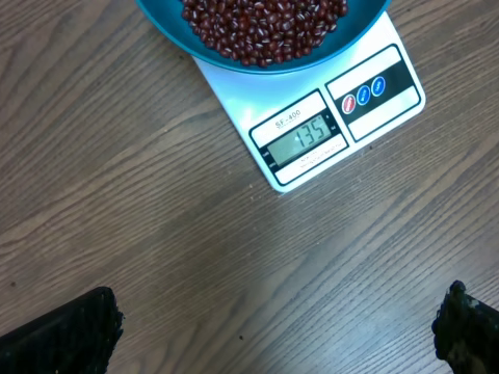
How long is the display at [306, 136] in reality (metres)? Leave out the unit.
0.053
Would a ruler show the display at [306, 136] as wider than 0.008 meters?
Yes
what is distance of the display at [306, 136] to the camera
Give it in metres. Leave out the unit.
0.284
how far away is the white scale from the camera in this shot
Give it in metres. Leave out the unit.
0.280
